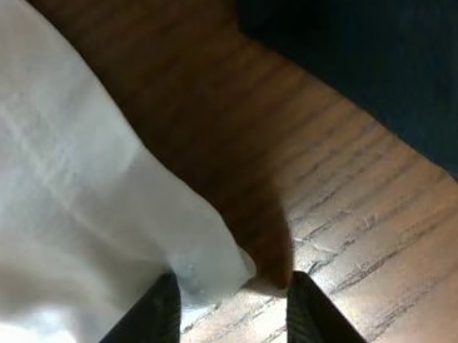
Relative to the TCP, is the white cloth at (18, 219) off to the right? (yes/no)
No.

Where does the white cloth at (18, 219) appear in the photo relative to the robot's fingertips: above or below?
Above.

